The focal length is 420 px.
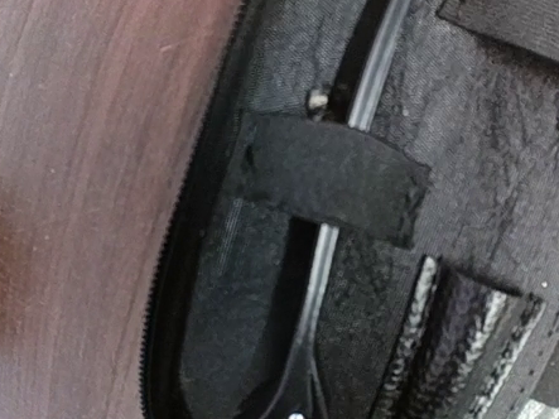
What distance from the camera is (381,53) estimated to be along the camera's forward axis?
8.8 centimetres

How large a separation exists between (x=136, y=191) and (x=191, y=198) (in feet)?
0.061

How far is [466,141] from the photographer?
86 mm

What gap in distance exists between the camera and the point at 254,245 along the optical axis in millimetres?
100

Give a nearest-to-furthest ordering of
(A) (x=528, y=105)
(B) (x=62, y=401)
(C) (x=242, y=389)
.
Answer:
(A) (x=528, y=105) → (C) (x=242, y=389) → (B) (x=62, y=401)

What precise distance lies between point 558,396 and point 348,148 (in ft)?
0.263

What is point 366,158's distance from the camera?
0.277ft

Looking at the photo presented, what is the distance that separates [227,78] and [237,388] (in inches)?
3.05

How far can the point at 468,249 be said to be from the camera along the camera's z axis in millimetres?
86

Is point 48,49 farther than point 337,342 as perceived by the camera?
Yes

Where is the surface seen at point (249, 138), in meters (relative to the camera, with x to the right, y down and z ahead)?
(-0.007, -0.016, 0.096)

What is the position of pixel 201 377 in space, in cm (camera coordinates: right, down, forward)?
(-2.1, 4.4, 10.6)

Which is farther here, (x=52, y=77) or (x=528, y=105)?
(x=52, y=77)

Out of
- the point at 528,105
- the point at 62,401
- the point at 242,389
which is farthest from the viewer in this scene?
the point at 62,401

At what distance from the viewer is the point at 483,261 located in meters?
0.085

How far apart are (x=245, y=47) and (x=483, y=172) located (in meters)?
0.063

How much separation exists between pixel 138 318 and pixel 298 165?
0.065 metres

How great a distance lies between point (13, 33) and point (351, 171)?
124 millimetres

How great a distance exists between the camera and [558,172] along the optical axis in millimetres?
80

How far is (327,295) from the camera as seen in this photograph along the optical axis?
0.310ft

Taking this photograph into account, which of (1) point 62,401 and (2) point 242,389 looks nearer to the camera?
(2) point 242,389

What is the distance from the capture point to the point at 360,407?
0.311 ft

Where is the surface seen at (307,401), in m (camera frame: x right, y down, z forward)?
(0.006, 0.045, 0.093)
